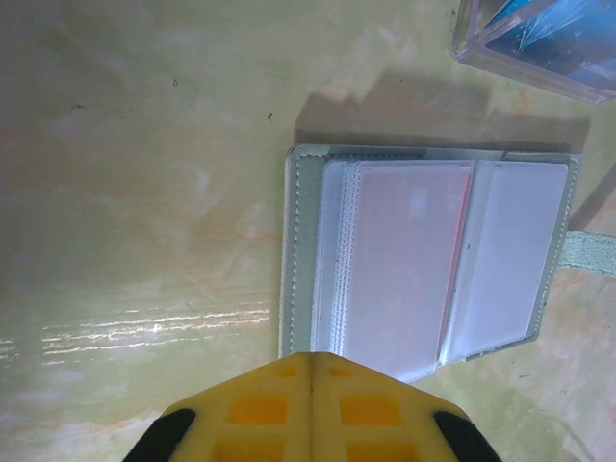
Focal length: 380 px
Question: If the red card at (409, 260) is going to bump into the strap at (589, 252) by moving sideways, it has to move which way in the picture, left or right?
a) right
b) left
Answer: a

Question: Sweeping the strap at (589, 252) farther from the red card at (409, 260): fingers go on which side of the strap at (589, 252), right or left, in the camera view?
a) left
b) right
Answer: a

